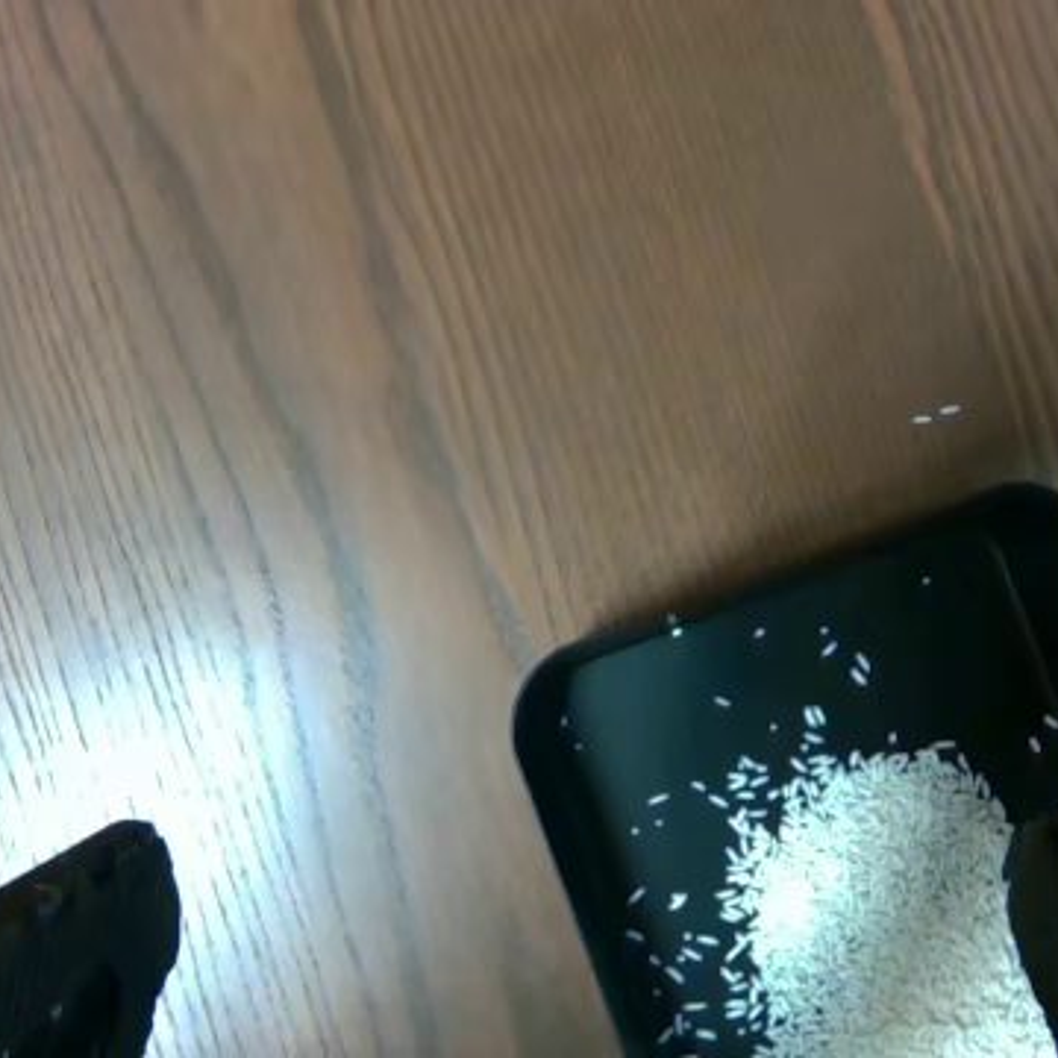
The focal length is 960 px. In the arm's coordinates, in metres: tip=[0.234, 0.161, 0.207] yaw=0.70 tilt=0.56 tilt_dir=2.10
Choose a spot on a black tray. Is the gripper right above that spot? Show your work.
Black tray: at (974, 603)
Spot straight below the gripper: (513, 698)
Offset right in the picture ≈ 0.155 m
Offset up in the picture ≈ 0.032 m
Picture right, in the arm's axes = (cos(yaw), sin(yaw)) = (cos(0.70), sin(0.70)) = (0.765, 0.644)
Picture up, in the arm's axes = (-sin(yaw), cos(yaw)) = (-0.644, 0.765)
Move = offset right × picture right + offset up × picture up = 0.155 × (0.765, 0.644) + 0.032 × (-0.644, 0.765) = (0.098, 0.124) m
Goal = tip + move = (0.234, 0.161) + (0.098, 0.124) = (0.332, 0.285) m
Length of the move = √(0.098² + 0.124²) = 0.158 m
Lined up (within 0.02 m)? 0.158 ≥ 0.02, so no
